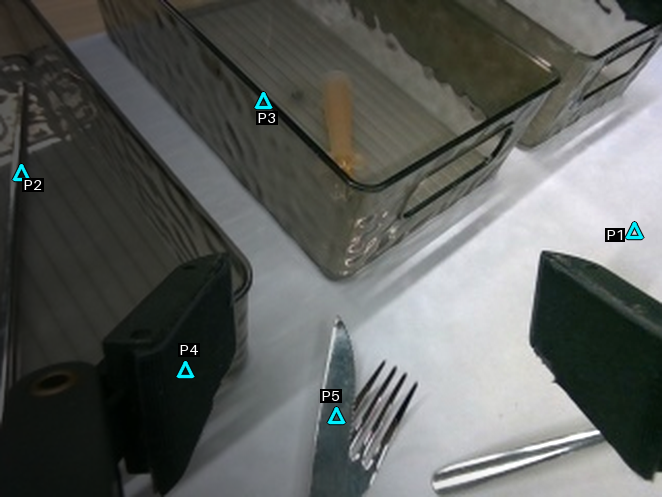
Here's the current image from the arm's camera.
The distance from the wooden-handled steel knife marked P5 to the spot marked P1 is 0.236 metres.
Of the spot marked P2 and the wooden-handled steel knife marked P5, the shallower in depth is the wooden-handled steel knife marked P5.
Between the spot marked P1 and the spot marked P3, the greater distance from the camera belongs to the spot marked P1.
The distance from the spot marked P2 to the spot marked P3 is 0.147 metres.
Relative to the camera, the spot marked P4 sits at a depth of 0.074 metres.
